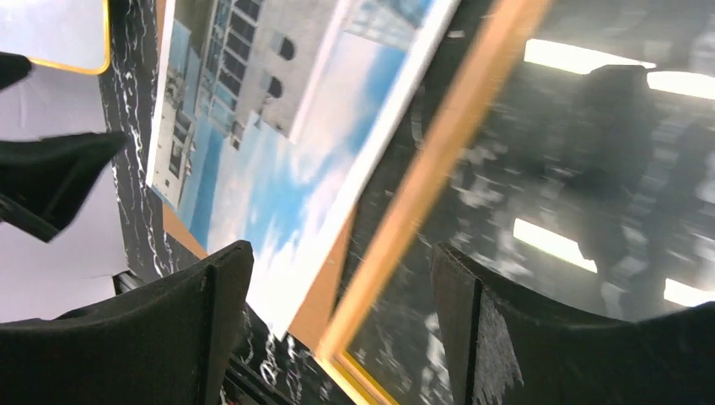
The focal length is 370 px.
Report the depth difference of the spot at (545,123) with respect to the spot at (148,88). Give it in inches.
-9.7 inches
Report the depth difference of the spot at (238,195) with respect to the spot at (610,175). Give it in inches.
7.7 inches
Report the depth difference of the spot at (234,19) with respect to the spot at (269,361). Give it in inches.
-4.7 inches
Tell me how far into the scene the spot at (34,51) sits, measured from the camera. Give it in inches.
16.8 inches
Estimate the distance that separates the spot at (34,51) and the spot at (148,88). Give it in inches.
4.9 inches
